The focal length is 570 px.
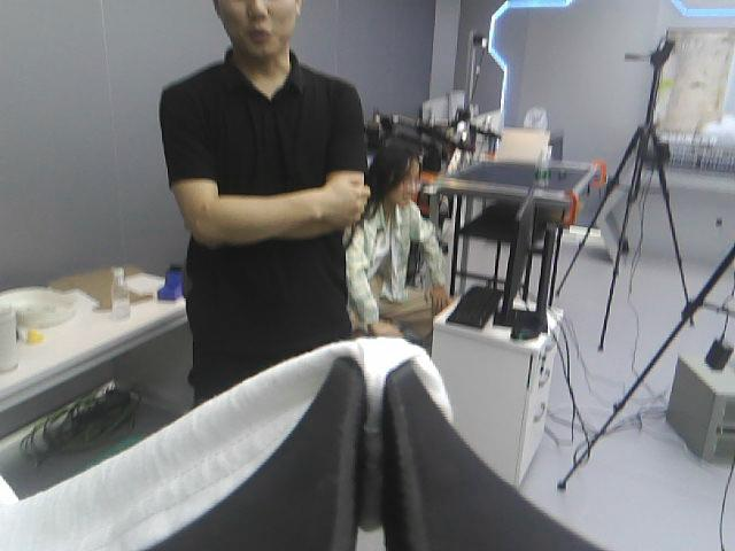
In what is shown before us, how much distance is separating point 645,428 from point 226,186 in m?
2.39

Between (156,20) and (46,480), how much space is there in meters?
2.03

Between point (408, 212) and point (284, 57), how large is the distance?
53.74 inches

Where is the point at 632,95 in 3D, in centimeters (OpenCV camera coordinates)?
(236.0, -135.7, 508.4)

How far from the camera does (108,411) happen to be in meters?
2.52

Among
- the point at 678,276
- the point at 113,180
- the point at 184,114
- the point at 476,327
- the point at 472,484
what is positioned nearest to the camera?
the point at 472,484

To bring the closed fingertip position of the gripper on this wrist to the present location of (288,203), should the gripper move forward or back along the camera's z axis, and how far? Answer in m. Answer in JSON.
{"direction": "forward", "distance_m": 0.989}

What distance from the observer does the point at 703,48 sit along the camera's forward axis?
482.2cm

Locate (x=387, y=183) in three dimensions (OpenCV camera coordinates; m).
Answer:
(0.088, -0.273, 2.363)

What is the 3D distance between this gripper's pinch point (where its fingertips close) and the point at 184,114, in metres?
1.07

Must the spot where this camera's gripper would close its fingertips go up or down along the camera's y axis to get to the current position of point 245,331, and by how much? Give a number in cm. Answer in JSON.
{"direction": "down", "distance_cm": 14.9}

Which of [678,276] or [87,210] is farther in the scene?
[678,276]

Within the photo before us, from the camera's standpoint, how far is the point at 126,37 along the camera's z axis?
2.57 meters

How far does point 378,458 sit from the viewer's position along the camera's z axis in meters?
0.10

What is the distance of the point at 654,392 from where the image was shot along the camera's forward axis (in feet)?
9.59

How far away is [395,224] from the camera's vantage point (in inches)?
95.16

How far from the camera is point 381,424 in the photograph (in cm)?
10.2

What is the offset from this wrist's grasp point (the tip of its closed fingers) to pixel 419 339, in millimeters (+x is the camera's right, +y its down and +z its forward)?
(222, 350, 2257)

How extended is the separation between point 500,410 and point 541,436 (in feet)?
1.55

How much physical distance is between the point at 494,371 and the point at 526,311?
27.4 centimetres

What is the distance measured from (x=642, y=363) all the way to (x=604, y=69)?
9.964 feet

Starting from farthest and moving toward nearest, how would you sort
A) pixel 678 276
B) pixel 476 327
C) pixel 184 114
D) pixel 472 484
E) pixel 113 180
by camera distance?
pixel 678 276 → pixel 113 180 → pixel 476 327 → pixel 184 114 → pixel 472 484

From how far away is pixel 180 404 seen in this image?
2.58 m

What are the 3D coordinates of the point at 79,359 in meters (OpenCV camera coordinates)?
(-0.909, 0.354, 1.814)

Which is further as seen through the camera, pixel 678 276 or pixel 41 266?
pixel 678 276

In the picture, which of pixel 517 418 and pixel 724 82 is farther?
pixel 724 82

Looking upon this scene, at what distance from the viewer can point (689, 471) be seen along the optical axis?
2.38 meters
